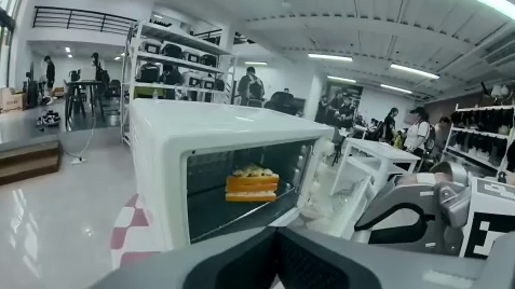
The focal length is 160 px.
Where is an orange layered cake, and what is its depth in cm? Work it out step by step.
Pixel: (252, 183)
Edges: (226, 183), (278, 183)
Apparent size = 278 - 226 = 52 px
Physical size ≈ 10.9 cm
Distance from the camera = focal length * physical size / apparent size = 160 * 10.9 / 52 = 33.5 cm
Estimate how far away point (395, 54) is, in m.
3.10
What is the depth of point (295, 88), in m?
4.72
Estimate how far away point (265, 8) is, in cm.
266.2
